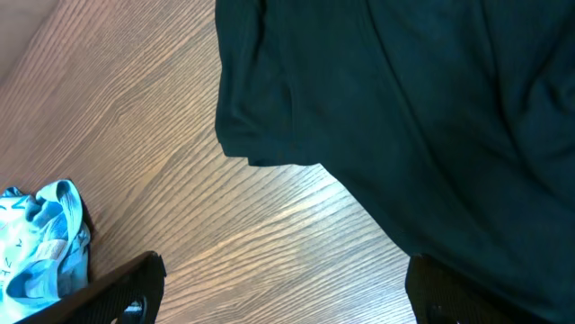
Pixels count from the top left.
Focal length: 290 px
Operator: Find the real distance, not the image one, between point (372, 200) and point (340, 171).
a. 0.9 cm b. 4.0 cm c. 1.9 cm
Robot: b
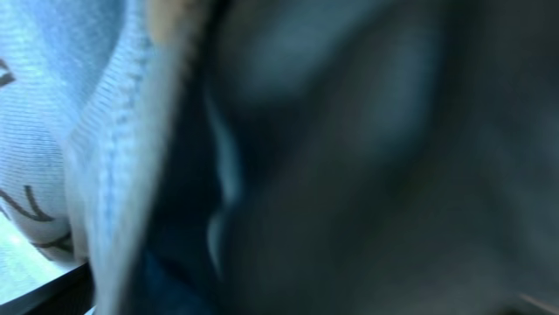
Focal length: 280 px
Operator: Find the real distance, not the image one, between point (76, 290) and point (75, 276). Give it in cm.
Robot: 0.3 cm
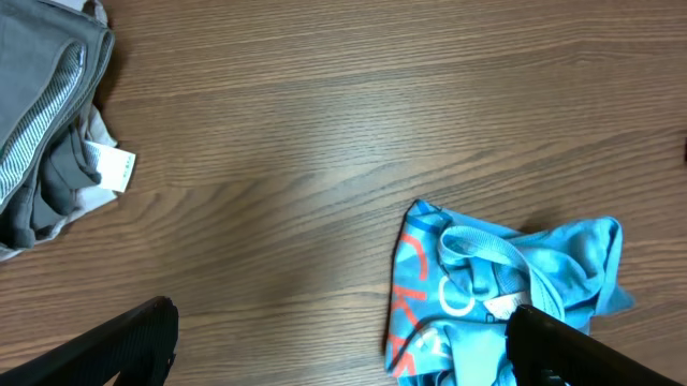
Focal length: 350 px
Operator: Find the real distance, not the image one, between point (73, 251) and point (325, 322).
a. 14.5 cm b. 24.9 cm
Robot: b
